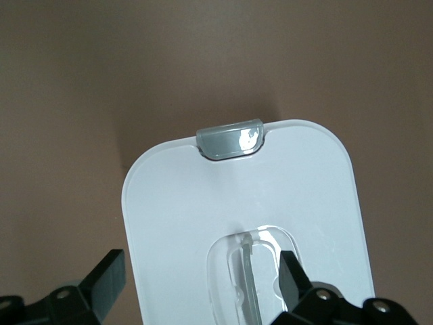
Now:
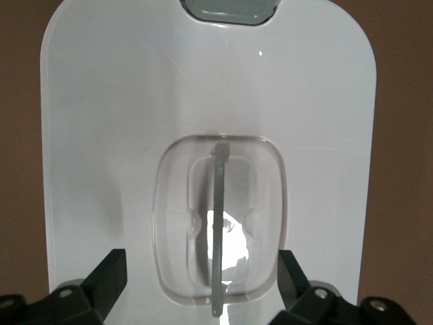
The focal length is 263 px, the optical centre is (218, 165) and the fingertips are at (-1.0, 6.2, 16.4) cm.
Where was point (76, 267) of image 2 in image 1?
out of view
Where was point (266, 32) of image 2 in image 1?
[261, 155]
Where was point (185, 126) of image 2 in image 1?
[219, 231]
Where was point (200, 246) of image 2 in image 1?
[246, 311]
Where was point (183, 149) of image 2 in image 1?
[221, 245]
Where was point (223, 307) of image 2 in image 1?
out of view
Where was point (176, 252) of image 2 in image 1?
[230, 316]
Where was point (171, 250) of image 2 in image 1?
[226, 315]
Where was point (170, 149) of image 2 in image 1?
[212, 248]
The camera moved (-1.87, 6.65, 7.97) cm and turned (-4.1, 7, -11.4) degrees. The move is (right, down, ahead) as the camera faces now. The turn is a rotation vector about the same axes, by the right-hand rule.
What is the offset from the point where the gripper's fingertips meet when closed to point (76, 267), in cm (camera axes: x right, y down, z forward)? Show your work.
Match in image 1: out of view, so can't triangulate
Estimated depth ≈ 17.4 cm
Right of the camera = (x - centre x) · depth / focal length = (76 - 218) · 17.4 / 263 = -9.4 cm
Down from the camera = (y - centre y) · depth / focal length = (267 - 165) · 17.4 / 263 = 6.7 cm
Offset = (right, down, depth) - fingertips = (-9.4, 6.7, 17.4) - (-1.0, 6.2, 16.4) = (-8.4, 0.5, 1.0) cm
Between the fingers? no
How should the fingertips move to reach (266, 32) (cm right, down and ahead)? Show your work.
Match in image 1: (261, 155)
Lens distortion: small
Without the rotation = (261, 155) rotated by (4.1, -7, 11.4) degrees = (232, 142)
Shift in y = 142 - 32 = 110 px
Pixels from centre = 142 - 165 = -23 px
Depth = (focal length · move down - pixels from centre · move ahead) / shift = (263 · 6.65 - (-23) · 7.97) / 110 = (1748.95 - (-183.31)) / 110 = 1932.26 / 110 = 17.6 cm
Right of the camera = (x - centre x) · depth / focal length = (266 - 218) · 17.6 / 263 = 3.2 cm
Down from the camera = (y - centre y) · depth / focal length = (32 - 165) · 17.6 / 263 = -8.9 cm
Offset = (right, down, depth) - fingertips = (3.2, -8.9, 17.6) - (-1.0, 6.2, 16.4) = (4.2, -15.1, 1.2) cm
Between the fingers? no
